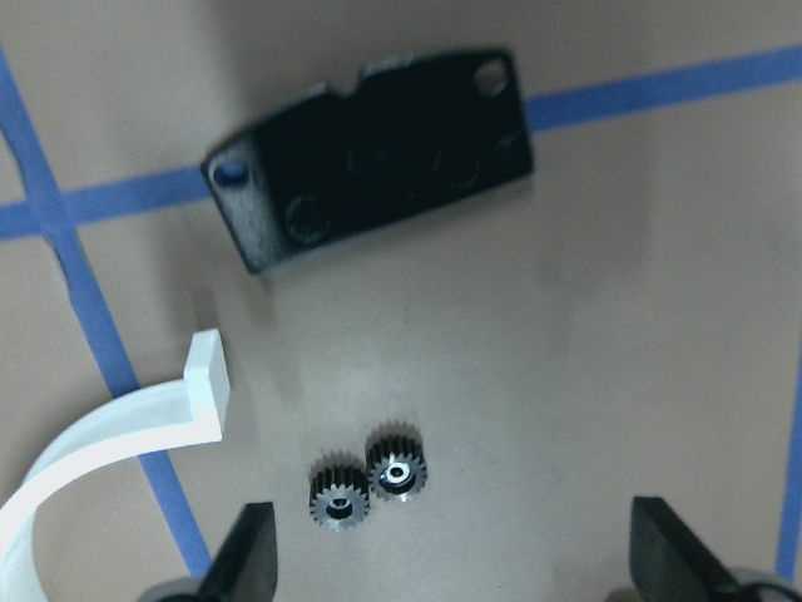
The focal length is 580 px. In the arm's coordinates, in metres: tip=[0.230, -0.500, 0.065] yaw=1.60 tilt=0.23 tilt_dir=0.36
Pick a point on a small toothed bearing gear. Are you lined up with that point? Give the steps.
Small toothed bearing gear: pixel (396, 464)
Where the gripper would land: (429, 421)
Error right in the image ≈ -0.012 m
Error up in the image ≈ -0.013 m
Image right, in the arm's axes = (cos(yaw), sin(yaw)) = (cos(1.60), sin(1.60)) = (-0.029, 1.000)
Image up, in the arm's axes = (-sin(yaw), cos(yaw)) = (-1.000, -0.029)
Move = error right × image right + error up × image up = -0.012 × (-0.029, 1.000) + (-0.013) × (-1.000, -0.029) = (0.013, -0.012) m
Goal = tip + move = (0.230, -0.500) + (0.013, -0.012) = (0.243, -0.512) m
Length of the move = √(0.013² + (-0.012)²) = 0.018 m
Lined up (within 0.02 m)? 0.018 < 0.02, so yes
